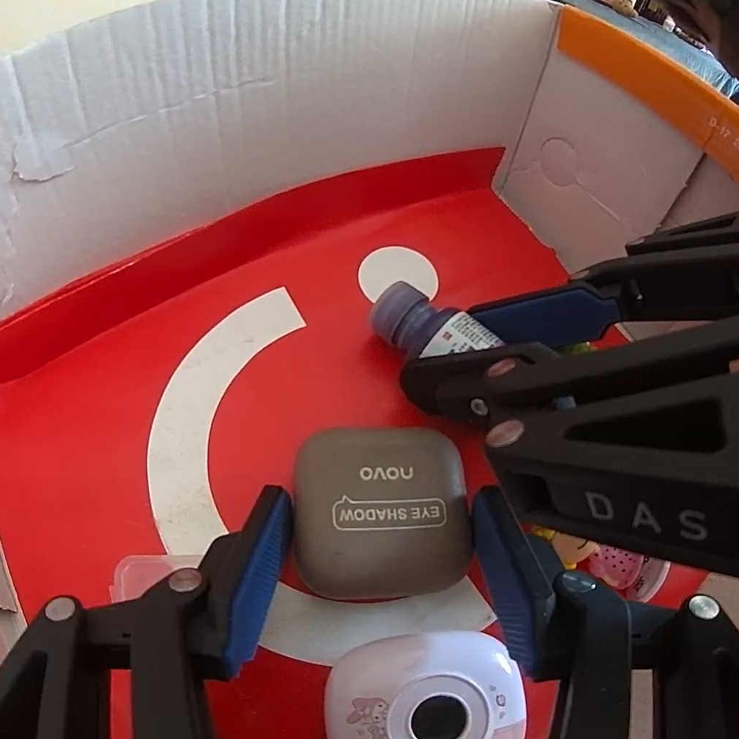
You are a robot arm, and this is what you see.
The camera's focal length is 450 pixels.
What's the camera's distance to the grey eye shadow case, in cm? 10.8 cm
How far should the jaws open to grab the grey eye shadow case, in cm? 4.5 cm
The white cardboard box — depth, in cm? 9.4 cm
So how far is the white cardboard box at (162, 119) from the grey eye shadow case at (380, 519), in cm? 12.0 cm
